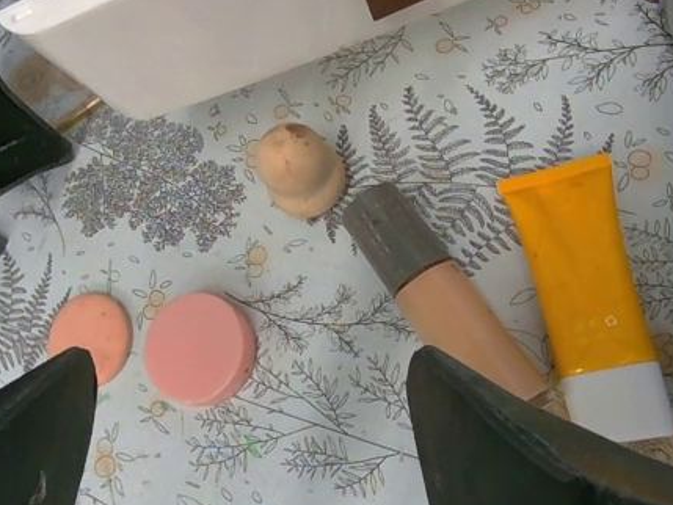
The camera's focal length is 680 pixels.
Would a gripper entering from the left border of the photo reach the matte salmon-pink round disc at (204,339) sooner than one entering from the right border?
Yes

Counting pixel columns from the left edge, does the matte salmon-pink round disc come before the middle column?
Yes

